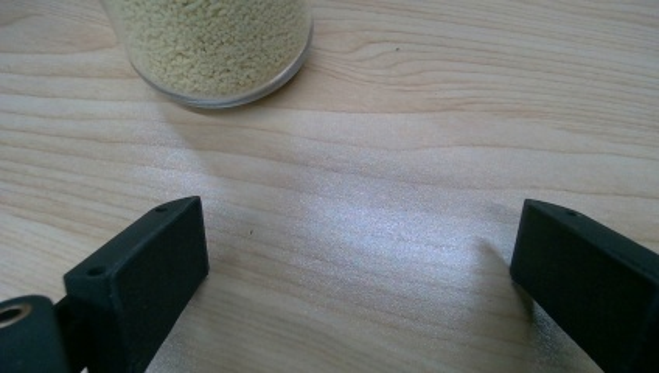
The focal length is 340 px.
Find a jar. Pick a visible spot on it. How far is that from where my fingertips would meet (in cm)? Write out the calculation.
Where the fingertips would meet: at (355, 212), depth ≈ 11.2 cm
Jar: at (210, 47), depth ≈ 8.2 cm
Ahead = object depth - fingertip depth = 8.2 - 11.2 = -3.0 cm
Right of the fingertips ≈ -3.8 cm
Down from the fingertips ≈ -4.3 cm
Straight-line distance = sqrt(ahead^2 + right^2 + down^2) = sqrt((-3.0)^2 + (-3.8)^2 + (-4.3)^2) = 6.5 cm
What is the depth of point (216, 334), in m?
0.07
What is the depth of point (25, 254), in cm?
8.2
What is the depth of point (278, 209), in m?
0.09
